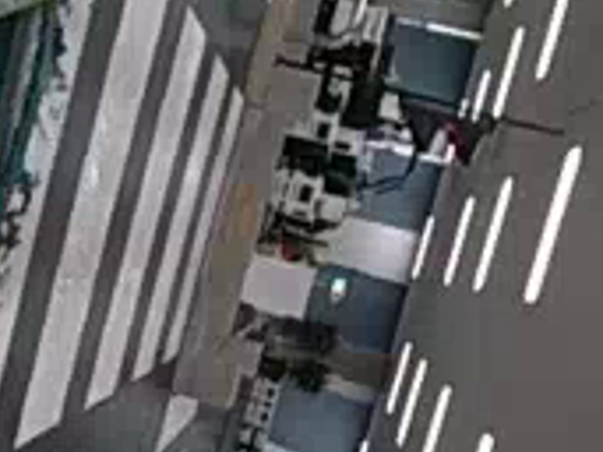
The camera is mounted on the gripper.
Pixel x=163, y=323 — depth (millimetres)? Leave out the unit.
5582

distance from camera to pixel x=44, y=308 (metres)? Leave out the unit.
3.047

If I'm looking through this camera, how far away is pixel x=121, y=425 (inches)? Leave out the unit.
198.3

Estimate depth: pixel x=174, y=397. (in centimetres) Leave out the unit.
692.9

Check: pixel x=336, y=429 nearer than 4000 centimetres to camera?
Yes.

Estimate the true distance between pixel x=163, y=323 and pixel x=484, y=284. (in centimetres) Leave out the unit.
420.0

